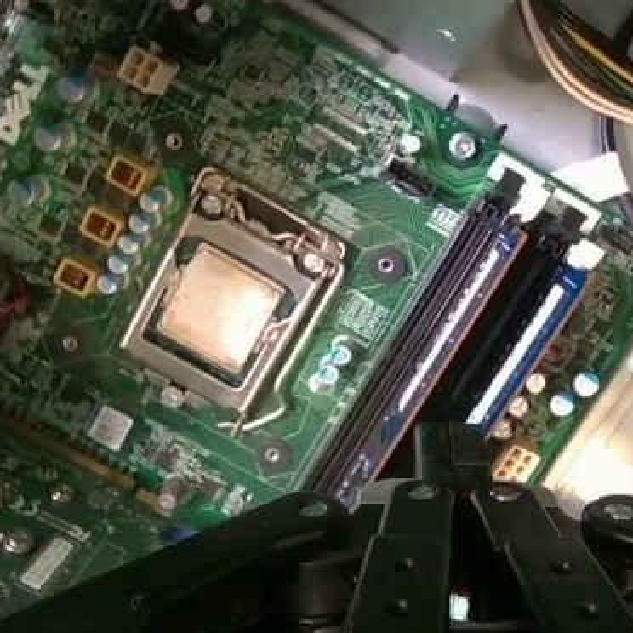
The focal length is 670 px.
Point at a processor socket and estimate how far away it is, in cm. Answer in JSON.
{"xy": [223, 310], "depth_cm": 21.0}
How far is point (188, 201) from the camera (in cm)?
20.4
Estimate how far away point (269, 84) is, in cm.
20.1
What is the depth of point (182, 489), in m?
0.23
